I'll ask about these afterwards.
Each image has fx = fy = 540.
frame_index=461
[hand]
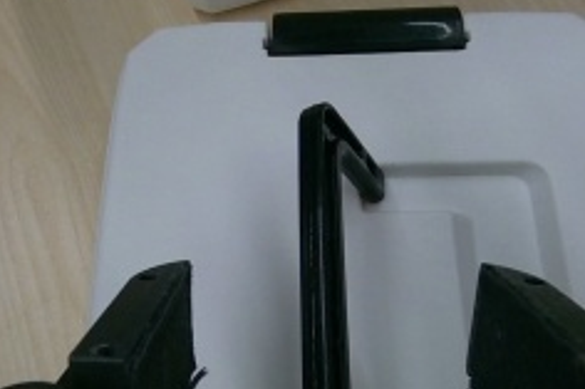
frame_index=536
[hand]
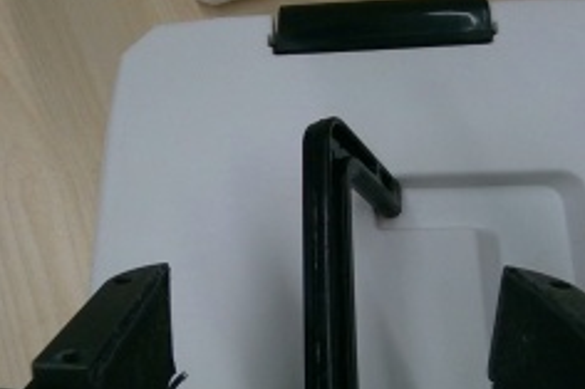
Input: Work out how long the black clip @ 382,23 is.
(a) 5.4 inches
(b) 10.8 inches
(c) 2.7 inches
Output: (c) 2.7 inches
